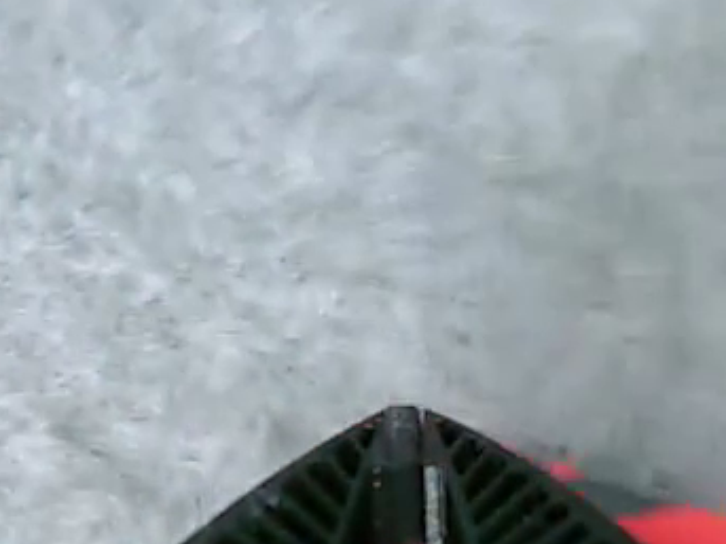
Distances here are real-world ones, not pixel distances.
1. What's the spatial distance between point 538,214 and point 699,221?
approx 0.030 m
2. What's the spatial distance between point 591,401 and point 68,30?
approx 0.110 m
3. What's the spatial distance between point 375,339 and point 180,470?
approx 0.042 m
